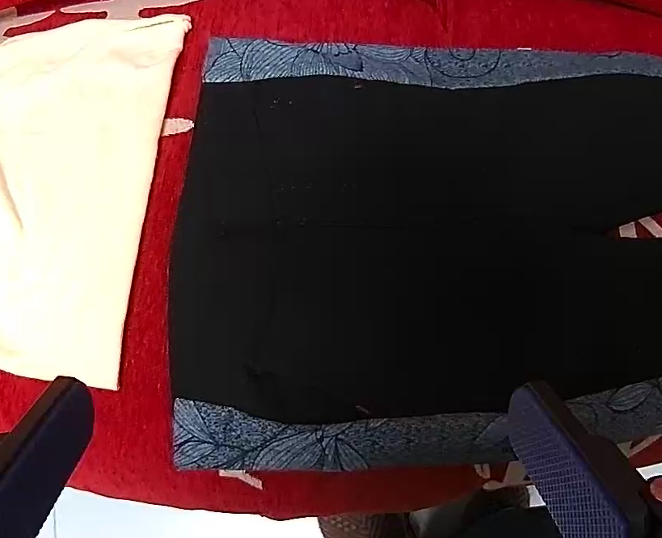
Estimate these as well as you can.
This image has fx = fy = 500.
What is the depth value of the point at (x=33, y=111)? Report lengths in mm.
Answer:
412
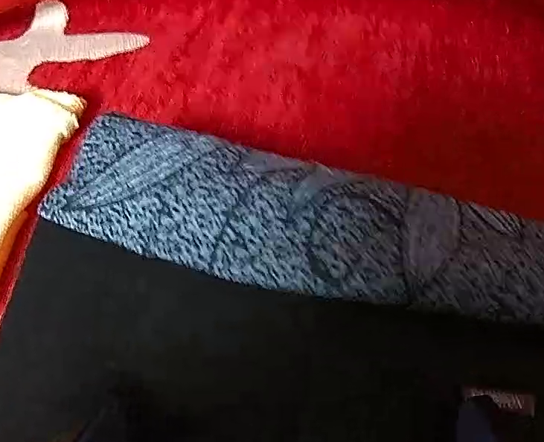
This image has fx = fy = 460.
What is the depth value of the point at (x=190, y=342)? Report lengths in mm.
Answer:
118
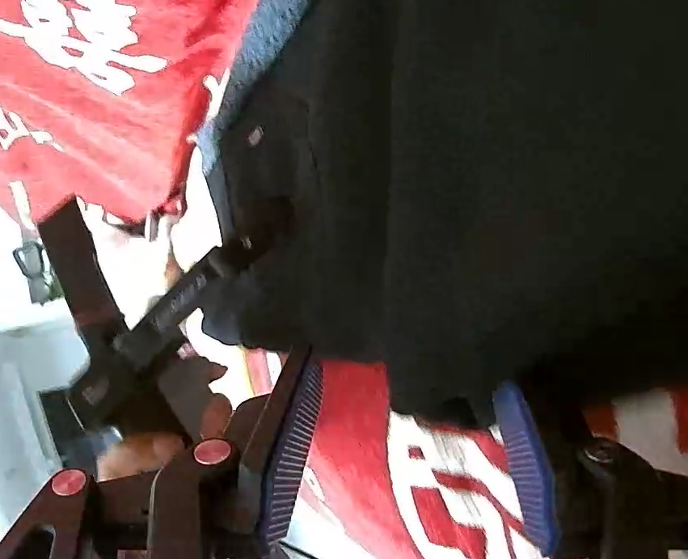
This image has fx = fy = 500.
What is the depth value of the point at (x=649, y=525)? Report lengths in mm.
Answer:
58
